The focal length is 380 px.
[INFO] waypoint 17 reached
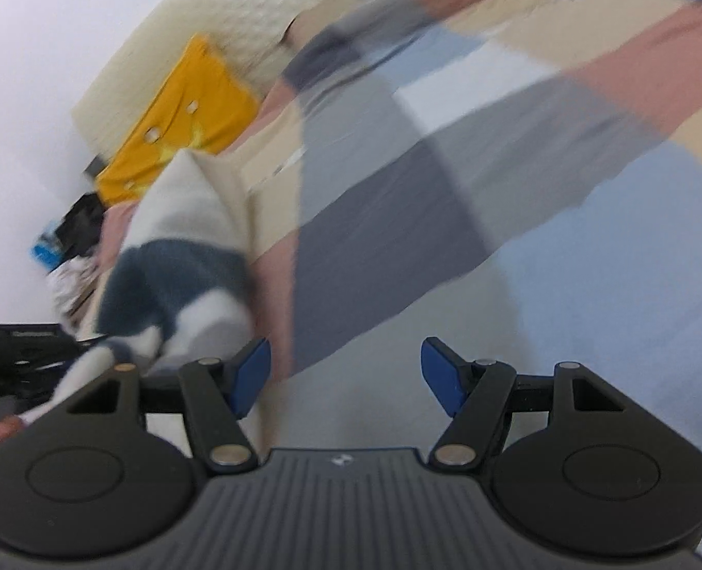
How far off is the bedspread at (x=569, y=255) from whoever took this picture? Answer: about 19.1 centimeters
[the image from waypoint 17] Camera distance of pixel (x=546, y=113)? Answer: about 28.0 centimeters
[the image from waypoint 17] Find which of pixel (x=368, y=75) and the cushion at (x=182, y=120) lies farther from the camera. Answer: the cushion at (x=182, y=120)
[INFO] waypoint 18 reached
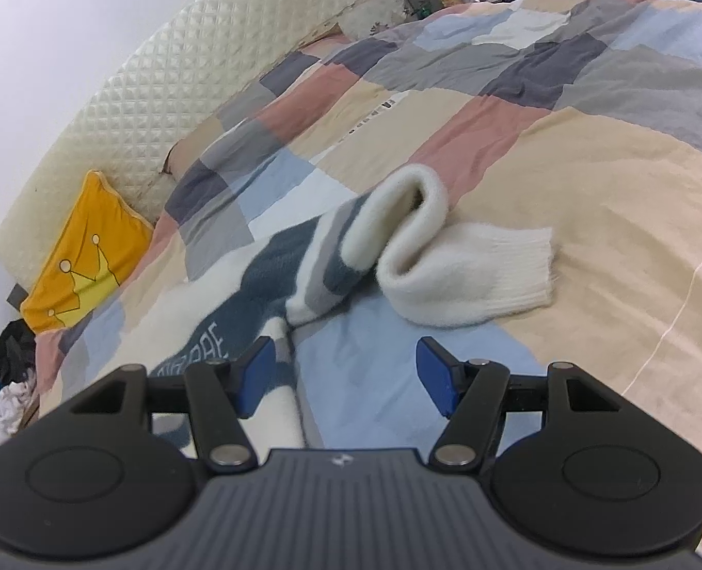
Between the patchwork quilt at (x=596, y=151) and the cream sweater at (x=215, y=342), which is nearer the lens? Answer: the patchwork quilt
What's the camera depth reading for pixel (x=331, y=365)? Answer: about 33.9 centimeters
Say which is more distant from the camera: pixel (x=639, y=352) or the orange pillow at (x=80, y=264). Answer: the orange pillow at (x=80, y=264)
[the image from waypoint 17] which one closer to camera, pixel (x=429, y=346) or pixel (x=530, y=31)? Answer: pixel (x=429, y=346)
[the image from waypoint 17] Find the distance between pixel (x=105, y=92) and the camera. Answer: about 98.5 centimeters
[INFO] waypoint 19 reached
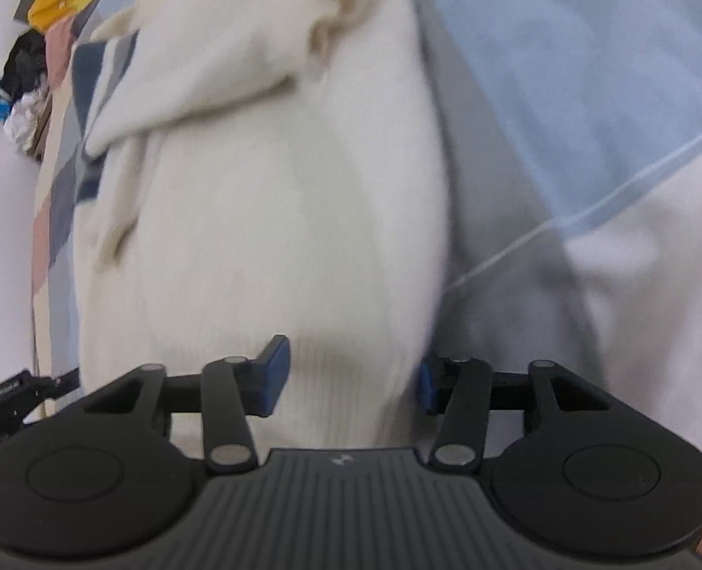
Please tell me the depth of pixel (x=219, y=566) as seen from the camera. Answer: about 3.6 centimeters
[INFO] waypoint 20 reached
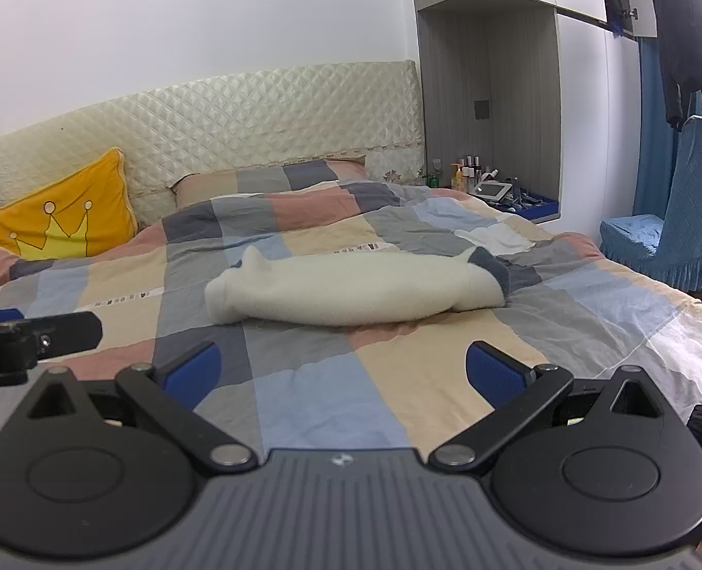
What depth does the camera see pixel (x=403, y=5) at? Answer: about 135.4 centimeters
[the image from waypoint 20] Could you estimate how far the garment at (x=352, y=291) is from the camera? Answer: about 62.1 centimeters
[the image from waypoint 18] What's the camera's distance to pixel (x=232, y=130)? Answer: about 86.6 centimeters
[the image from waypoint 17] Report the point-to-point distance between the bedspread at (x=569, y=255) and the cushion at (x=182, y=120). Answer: about 104.4 centimeters
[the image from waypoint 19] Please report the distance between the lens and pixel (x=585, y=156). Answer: about 11.8 centimeters
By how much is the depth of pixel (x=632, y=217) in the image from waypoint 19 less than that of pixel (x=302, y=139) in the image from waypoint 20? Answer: 125.2 centimeters
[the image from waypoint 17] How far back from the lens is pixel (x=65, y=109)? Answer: about 110.2 centimeters
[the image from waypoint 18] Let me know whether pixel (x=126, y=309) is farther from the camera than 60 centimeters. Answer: yes
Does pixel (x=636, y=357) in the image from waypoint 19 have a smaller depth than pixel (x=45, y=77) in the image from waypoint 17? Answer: yes
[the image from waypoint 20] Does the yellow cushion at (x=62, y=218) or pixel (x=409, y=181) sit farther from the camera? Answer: pixel (x=409, y=181)
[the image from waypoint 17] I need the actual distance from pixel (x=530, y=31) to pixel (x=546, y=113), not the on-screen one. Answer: about 24.5 centimeters
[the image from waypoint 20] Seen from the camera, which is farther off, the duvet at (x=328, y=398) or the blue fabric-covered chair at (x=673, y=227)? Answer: the blue fabric-covered chair
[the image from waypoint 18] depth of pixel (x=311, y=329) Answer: about 39.1 centimeters
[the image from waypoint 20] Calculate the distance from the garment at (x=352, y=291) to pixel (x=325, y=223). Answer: about 51.4 centimeters
